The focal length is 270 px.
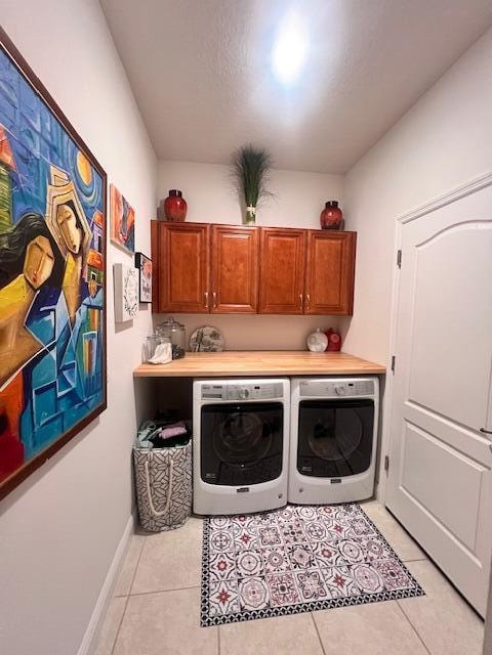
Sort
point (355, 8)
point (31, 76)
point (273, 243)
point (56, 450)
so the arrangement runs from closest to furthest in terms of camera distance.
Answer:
point (31, 76), point (56, 450), point (355, 8), point (273, 243)

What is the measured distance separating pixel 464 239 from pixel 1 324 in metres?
1.86

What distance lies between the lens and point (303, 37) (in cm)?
130

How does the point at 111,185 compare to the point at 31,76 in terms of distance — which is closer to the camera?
the point at 31,76

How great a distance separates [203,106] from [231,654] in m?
2.85

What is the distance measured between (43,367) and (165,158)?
2324 millimetres

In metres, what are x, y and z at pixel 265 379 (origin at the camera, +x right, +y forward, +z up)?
(0.14, 1.88, -0.36)

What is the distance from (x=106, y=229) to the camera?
121 centimetres

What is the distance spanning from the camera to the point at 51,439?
800 mm

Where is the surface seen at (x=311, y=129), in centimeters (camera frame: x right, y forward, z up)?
(47, 199, 144)

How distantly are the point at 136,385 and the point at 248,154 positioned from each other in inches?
80.4

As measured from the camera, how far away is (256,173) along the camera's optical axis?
93.4 inches

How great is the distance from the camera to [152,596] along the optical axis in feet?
4.35

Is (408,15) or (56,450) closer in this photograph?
(56,450)

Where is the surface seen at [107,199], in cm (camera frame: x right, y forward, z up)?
(-63, 124, 58)

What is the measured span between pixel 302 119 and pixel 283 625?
2.85m

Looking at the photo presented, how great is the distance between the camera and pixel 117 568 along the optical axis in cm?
140

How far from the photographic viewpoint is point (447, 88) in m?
1.47

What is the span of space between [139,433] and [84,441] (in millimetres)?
829

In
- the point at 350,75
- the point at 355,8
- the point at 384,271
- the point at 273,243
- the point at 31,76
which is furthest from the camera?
the point at 273,243

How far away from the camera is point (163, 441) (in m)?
1.81

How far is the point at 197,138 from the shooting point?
2.12 metres

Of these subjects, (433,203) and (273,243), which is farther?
(273,243)
